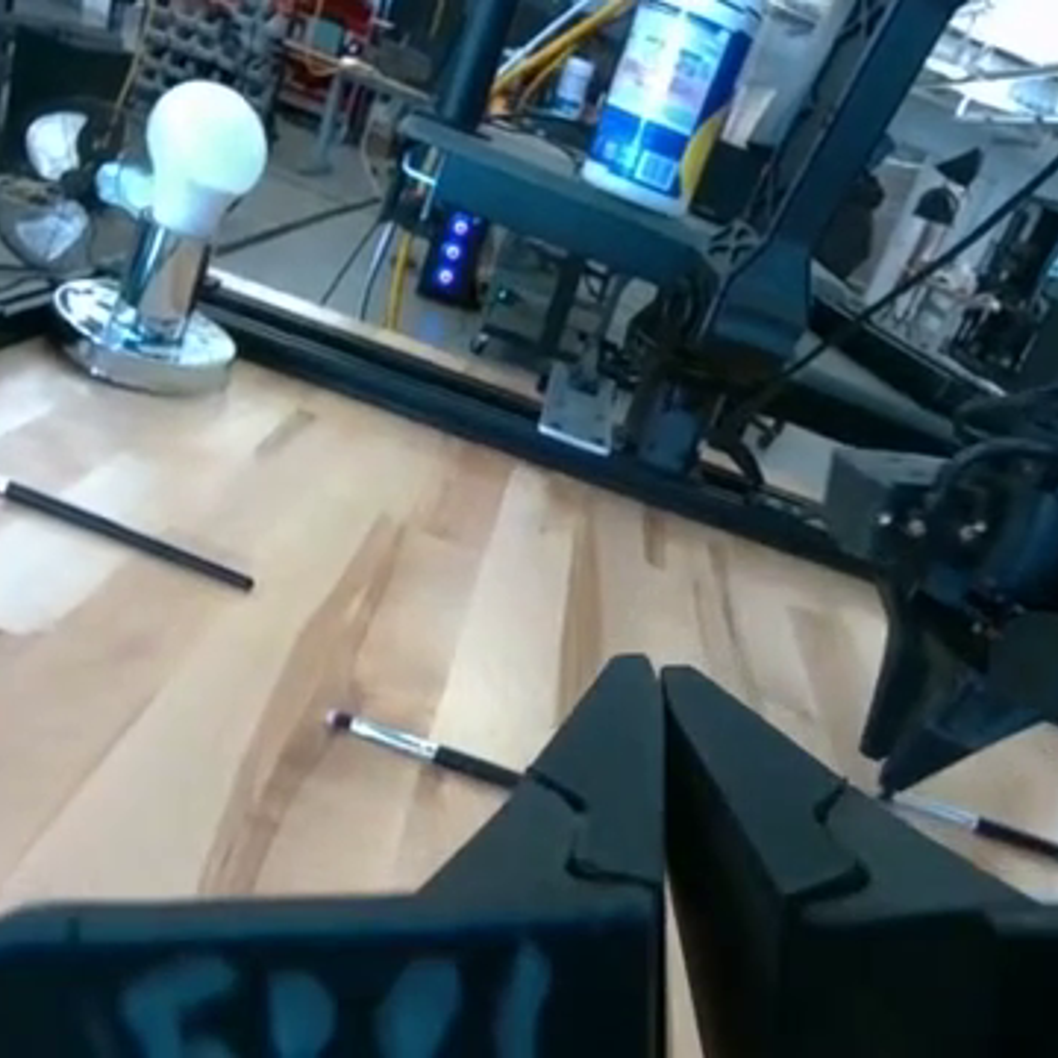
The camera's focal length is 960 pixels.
Which side of centre, left or right, is the only one the white bulb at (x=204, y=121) is present in?
left

Which side edge, right or left, could the white bulb reach only after the longer sideways trip?
right

